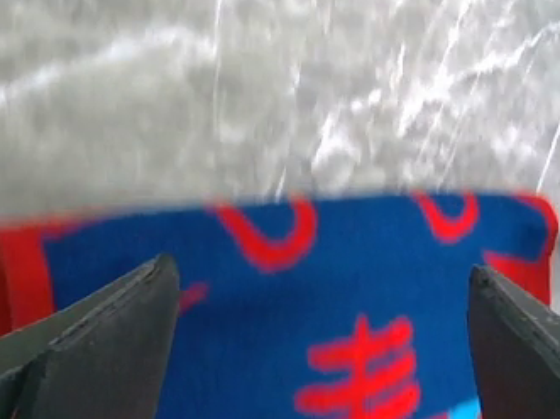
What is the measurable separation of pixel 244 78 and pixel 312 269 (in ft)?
0.223

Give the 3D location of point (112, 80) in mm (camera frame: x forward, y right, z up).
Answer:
(196, -48, 37)

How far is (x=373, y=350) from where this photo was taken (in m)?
0.251

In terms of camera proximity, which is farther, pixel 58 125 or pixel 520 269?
pixel 520 269

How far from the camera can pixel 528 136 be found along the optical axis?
1.104 ft

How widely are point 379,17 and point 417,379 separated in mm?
148

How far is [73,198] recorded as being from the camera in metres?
0.192

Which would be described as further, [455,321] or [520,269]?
[520,269]

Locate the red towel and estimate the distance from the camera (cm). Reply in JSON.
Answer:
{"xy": [264, 374], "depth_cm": 22.0}

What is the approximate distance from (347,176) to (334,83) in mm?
36

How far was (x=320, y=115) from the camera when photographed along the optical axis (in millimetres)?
246

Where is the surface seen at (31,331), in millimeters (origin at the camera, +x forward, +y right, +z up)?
(105, -38, -19)

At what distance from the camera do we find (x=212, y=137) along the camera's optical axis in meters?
0.218

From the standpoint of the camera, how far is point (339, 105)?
0.252 m

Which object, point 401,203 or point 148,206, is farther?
point 401,203

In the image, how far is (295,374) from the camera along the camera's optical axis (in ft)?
0.749

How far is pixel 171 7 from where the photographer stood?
205 mm

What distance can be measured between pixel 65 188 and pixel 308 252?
79mm
